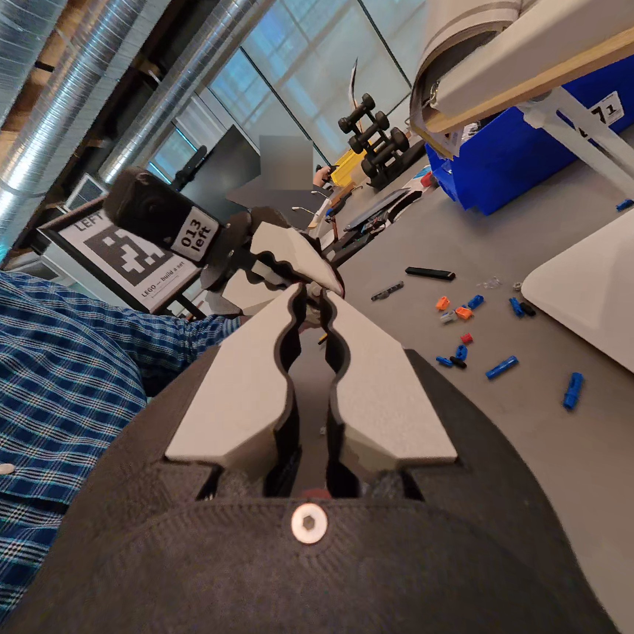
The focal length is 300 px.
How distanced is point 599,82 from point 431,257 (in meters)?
0.237

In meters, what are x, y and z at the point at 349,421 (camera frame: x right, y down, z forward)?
(0.008, 0.025, 0.071)

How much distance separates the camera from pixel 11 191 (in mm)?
2995

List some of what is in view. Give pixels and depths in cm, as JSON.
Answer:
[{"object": "black beam", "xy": [430, 272], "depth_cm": 39.2}]

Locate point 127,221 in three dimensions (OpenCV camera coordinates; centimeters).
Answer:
(-13.3, -6.6, 20.5)

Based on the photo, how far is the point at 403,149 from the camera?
1.092 metres

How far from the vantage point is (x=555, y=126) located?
18.3cm

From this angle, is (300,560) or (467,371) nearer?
(300,560)

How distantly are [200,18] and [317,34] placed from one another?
151.3cm

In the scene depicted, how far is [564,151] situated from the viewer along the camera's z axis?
0.356 meters

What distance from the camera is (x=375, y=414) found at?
73 millimetres

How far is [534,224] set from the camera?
1.077ft

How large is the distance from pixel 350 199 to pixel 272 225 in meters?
1.460

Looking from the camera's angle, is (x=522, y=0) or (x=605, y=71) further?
(x=605, y=71)

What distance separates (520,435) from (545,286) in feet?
0.449

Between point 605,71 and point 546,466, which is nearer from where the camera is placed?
point 546,466

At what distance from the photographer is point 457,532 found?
49 millimetres

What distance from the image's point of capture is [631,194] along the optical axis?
207 mm
